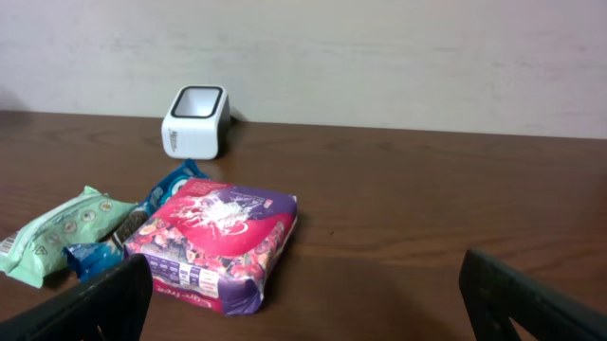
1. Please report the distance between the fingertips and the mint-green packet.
31.2 cm.
